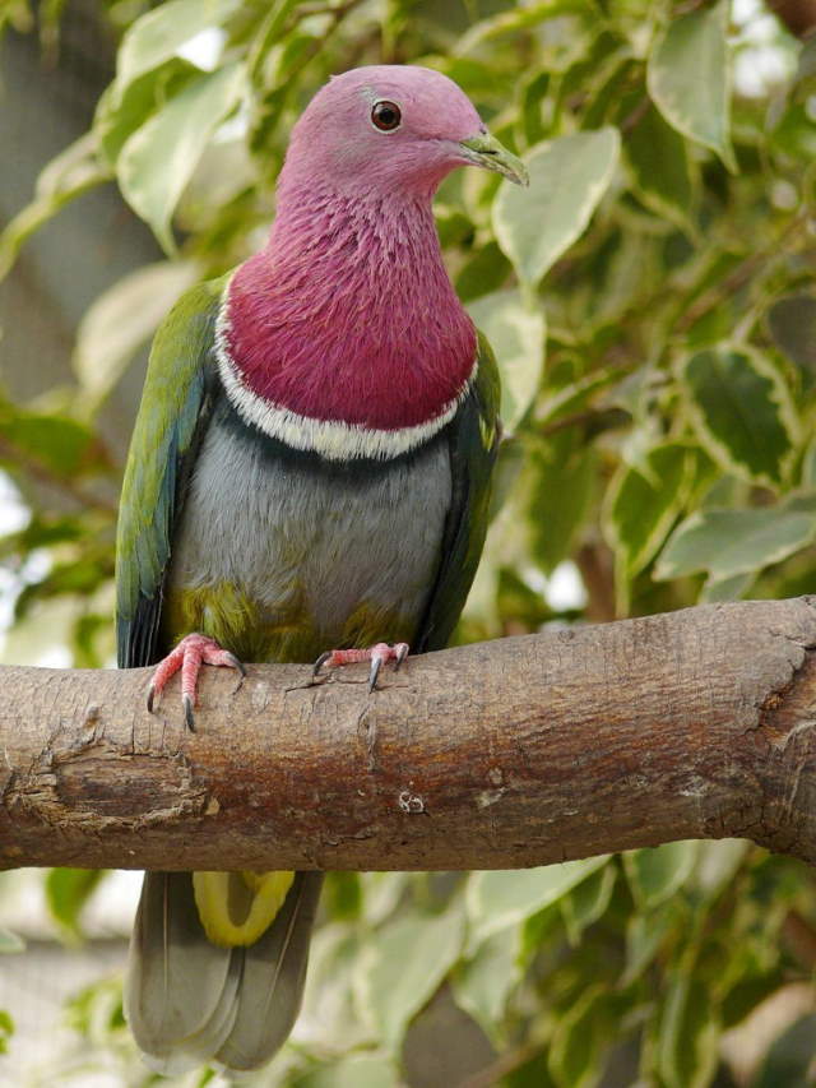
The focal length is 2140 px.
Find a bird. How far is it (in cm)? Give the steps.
Location: (300, 501)
Endpoints: (177, 1068), (399, 65)
Apparent size = √((399 − 177)² + (1068 − 65)²) = 1027 px
True size ≈ 24.0 cm
Distance = focal length × true size ÷ apparent size = 2140 × 24.0 ÷ 1027 = 50.0 cm
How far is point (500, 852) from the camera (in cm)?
43.7
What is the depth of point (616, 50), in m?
0.55
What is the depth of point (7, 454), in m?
0.65
